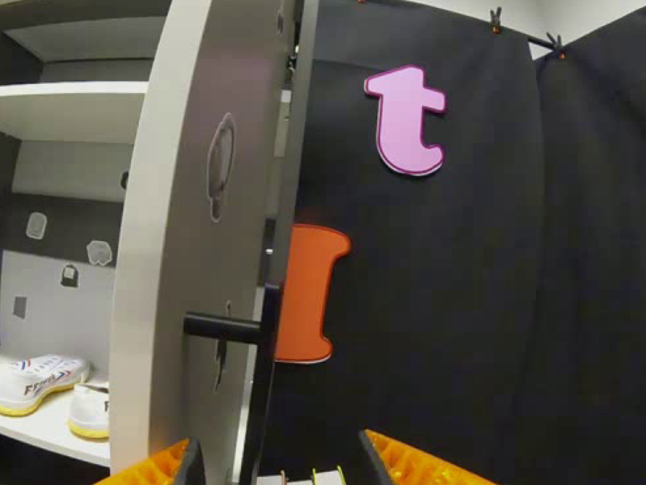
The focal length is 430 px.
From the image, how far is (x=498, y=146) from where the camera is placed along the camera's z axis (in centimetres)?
79.9

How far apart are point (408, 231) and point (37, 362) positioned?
0.695 m

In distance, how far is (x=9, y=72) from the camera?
0.512m

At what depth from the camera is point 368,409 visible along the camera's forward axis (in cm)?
74.3

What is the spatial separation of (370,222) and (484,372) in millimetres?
427

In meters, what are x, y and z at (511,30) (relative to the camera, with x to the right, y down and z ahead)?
(0.506, -0.607, 0.848)

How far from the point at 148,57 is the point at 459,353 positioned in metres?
0.866

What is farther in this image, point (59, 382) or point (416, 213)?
point (416, 213)

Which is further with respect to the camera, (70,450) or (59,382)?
(59,382)

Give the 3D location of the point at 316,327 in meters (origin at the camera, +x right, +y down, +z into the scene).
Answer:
(-0.010, 0.177, 0.752)

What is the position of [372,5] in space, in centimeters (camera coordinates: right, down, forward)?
(13.6, -61.7, 80.6)

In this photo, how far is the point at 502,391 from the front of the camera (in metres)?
0.775

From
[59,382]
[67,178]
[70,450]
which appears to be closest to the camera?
[70,450]

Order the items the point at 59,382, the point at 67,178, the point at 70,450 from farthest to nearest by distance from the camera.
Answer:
the point at 67,178
the point at 59,382
the point at 70,450

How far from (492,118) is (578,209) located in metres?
0.285

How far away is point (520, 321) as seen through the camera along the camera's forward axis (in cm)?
78.5

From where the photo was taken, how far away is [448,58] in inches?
32.15

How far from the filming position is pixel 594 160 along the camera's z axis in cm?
73.0

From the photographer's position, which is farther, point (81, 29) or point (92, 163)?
point (92, 163)

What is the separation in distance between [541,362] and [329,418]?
18.25 inches

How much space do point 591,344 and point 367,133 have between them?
64.9 centimetres

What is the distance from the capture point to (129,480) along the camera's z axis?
9.5 centimetres

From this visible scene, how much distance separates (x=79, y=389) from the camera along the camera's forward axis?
0.406 meters
